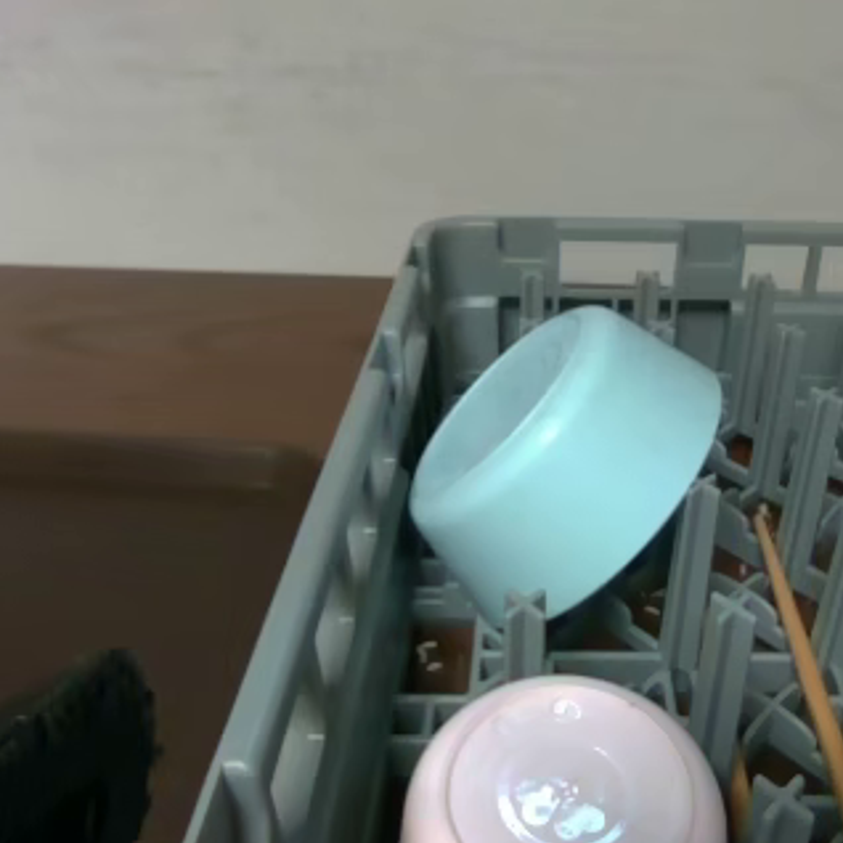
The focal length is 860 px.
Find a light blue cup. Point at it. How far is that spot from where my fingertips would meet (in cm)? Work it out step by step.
Where the fingertips would meet: pixel (552, 717), depth ≈ 9.5 cm
Light blue cup: pixel (565, 454), depth ≈ 25.0 cm
Ahead = object depth - fingertip depth = 25.0 - 9.5 = 15.5 cm
Right of the fingertips ≈ 0.4 cm
Down from the fingertips ≈ -1.9 cm
Distance = √(ahead² + right² + down²) = √(15.5² + 0.4² + (-1.9)²) = 15.6 cm
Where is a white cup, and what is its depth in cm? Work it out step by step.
Location: (565, 793)
Edges: (412, 779), (711, 779)
Size in the image = 711 - 412 = 299 px
True size ≈ 5.4 cm
Depth = focal length × true size / size in the image = 860 × 5.4 / 299 = 15.5 cm
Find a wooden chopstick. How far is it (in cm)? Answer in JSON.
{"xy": [836, 751], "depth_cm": 25.8}
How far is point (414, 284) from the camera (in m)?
0.364
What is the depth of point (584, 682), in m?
0.173
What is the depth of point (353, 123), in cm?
56.8
